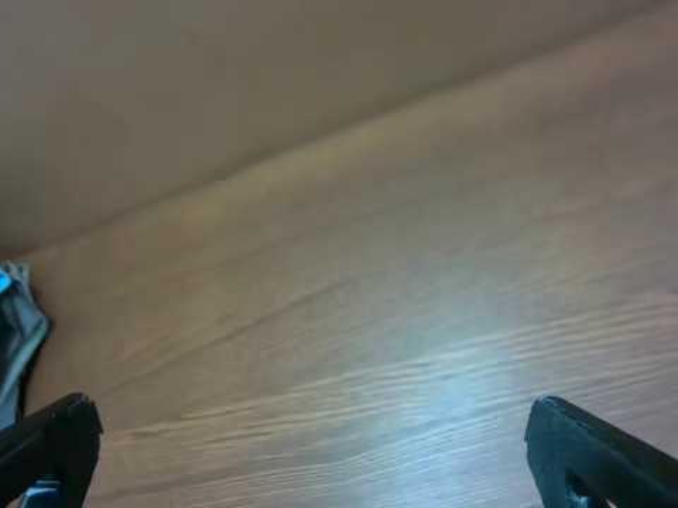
Of the spot at (586, 446) and the spot at (314, 115), the more distant from the viewpoint is the spot at (314, 115).
The depth of the spot at (375, 472) is 48.3 cm.
The z-distance from the camera to the spot at (164, 233) is 73.5 cm.
The spot at (332, 105) is at a depth of 69.6 cm.
The spot at (164, 233) lies at a distance from the spot at (375, 472) of about 48.7 cm.
